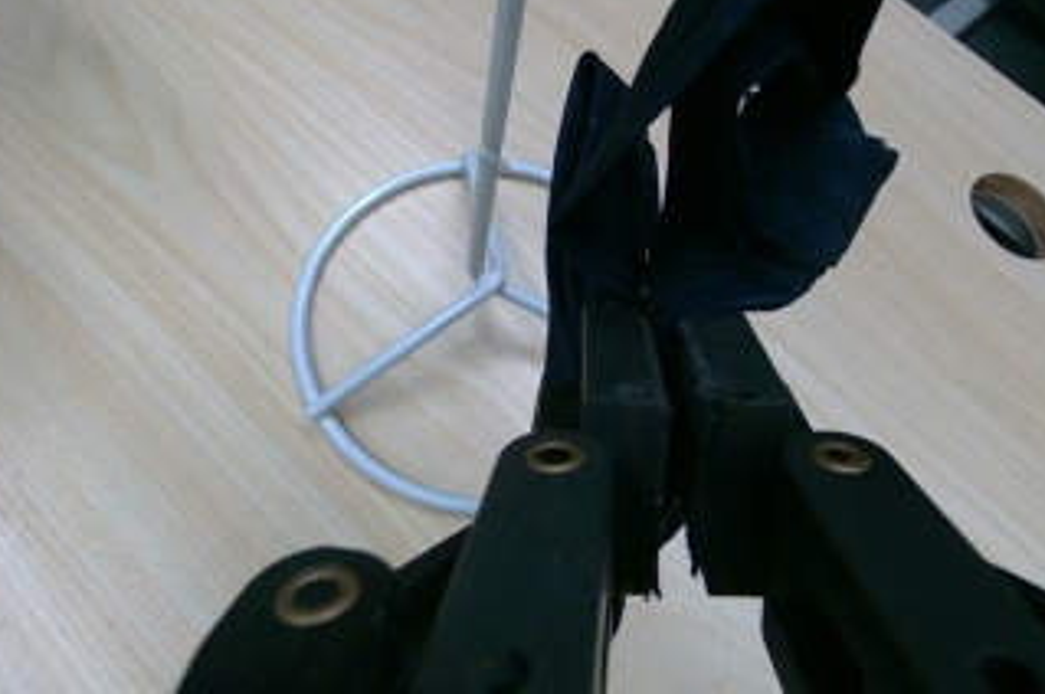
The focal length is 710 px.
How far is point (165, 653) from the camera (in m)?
0.194
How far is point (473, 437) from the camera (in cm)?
23.9
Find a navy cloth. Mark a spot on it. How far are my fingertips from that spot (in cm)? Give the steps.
Where the fingertips would meet: at (648, 342), depth ≈ 11.2 cm
Navy cloth: at (778, 168), depth ≈ 10.4 cm
Forward = object depth − fingertip depth = 10.4 − 11.2 = -0.8 cm
Right of the fingertips ≈ 1.8 cm
Down from the fingertips ≈ -2.6 cm
Straight-line distance = √(forward² + right² + down²) = √((-0.8)² + 1.8² + (-2.6)²) = 3.3 cm
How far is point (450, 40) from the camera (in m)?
0.314
